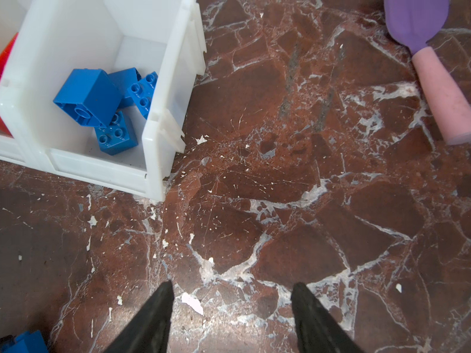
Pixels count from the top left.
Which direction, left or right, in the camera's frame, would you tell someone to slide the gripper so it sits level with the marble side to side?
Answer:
right
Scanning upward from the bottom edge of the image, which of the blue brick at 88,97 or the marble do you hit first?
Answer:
the marble
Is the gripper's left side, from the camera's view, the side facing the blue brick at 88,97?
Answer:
yes
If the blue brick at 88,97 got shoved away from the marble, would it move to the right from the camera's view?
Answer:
no
